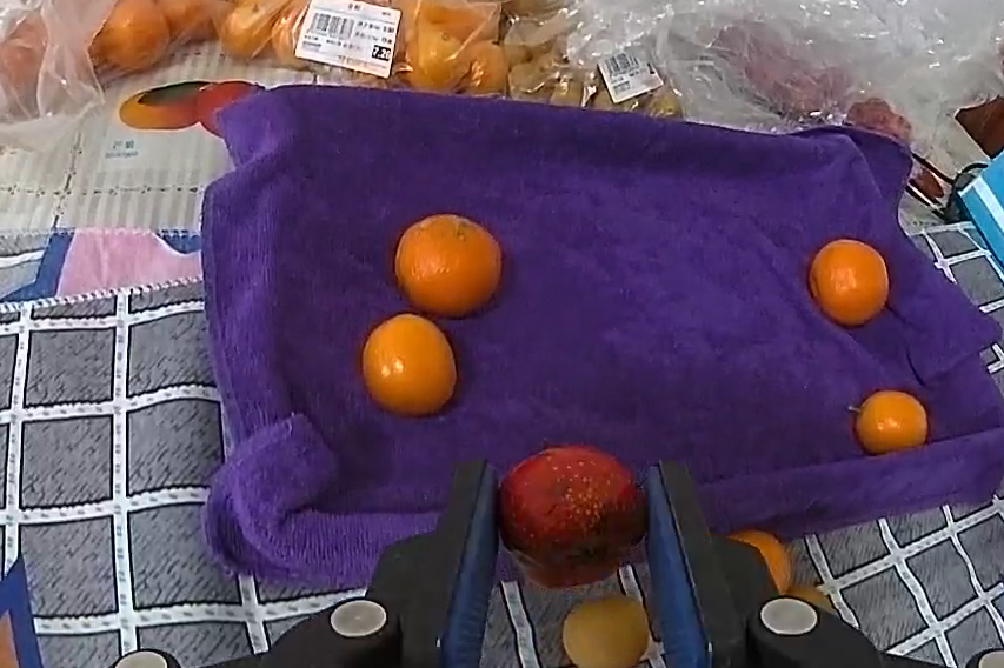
Pulled directly away from the camera, would the red fruit near (571,512) lead the way ahead of the round orange fruit near (407,363)? No
Using screen coordinates where y increases downward, is the dy needed to move a cursor from the yellow fruit near (604,634) to the red fruit near (571,512) positive or negative? Negative
In pixel coordinates where y counts downward from the top row, which of the yellow fruit near (604,634) or the round orange fruit near (407,363) has the larger y value? The yellow fruit
Is the sign of range_to(the yellow fruit near (604,634)) minus range_to(the red fruit near (571,512)) positive or negative? Positive
From the camera's view, can you rule out the yellow fruit near (604,634) being to the left of the round orange fruit near (407,363)? Yes
